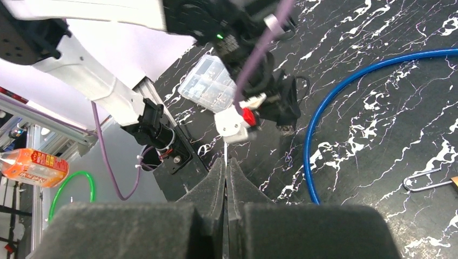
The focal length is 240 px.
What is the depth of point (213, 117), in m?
0.59
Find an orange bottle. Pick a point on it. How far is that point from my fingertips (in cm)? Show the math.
Where the fingertips would meet: at (217, 159), depth ≈ 14.9 cm
Orange bottle: at (32, 167), depth ≈ 69.6 cm
Forward = object depth − fingertip depth = 69.6 − 14.9 = 54.7 cm
Right of the fingertips ≈ -58.3 cm
Down from the fingertips ≈ 9.0 cm
Straight-line distance = √(forward² + right² + down²) = √(54.7² + (-58.3)² + 9.0²) = 80.4 cm
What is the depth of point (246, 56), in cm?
31.9
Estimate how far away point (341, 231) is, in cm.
3.1
